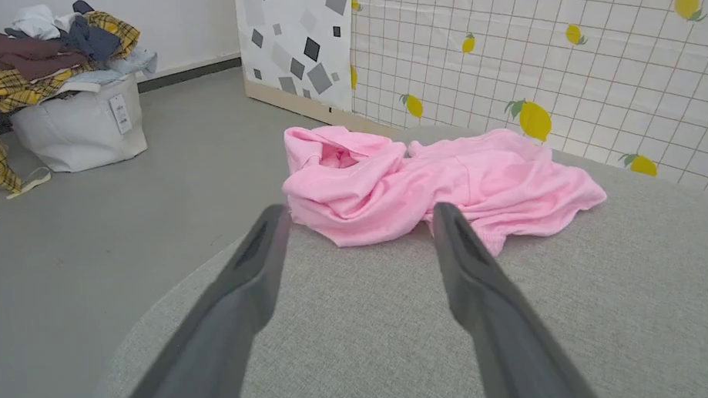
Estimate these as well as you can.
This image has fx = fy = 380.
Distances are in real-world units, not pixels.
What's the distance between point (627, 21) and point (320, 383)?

Approximately 93.3 centimetres

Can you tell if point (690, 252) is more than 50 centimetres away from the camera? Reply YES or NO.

NO

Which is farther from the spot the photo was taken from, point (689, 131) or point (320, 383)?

Point (689, 131)

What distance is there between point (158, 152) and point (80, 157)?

Approximately 22.9 centimetres

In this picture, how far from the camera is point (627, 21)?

Approximately 77.4 centimetres

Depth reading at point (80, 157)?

Approximately 113.6 centimetres

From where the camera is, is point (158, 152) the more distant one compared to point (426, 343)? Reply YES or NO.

YES

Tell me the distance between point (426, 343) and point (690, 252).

Approximately 25.9 centimetres

